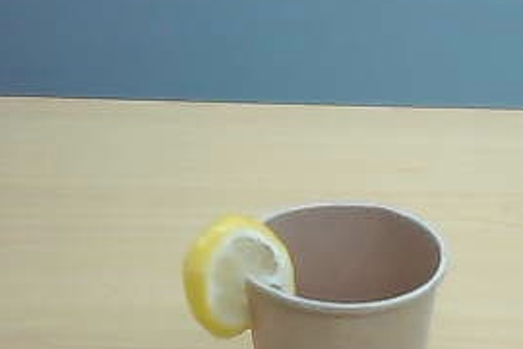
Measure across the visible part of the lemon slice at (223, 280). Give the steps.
Actual size ≈ 3.9 cm
Endpoints: (190, 308), (277, 237)
Size in pixels = √((277 − 190)² + (308 − 237)²) = 112 px
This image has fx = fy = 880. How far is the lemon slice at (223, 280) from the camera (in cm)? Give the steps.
Distance = focal length × actual size / size in pixels = 880 × 3.9 / 112 = 30.6 cm
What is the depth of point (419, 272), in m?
0.319
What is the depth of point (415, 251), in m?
0.323
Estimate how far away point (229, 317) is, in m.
0.285
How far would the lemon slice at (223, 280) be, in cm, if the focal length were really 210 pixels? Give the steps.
Distance = focal length × actual size / size in pixels = 210 × 3.9 / 112 = 7.3 cm
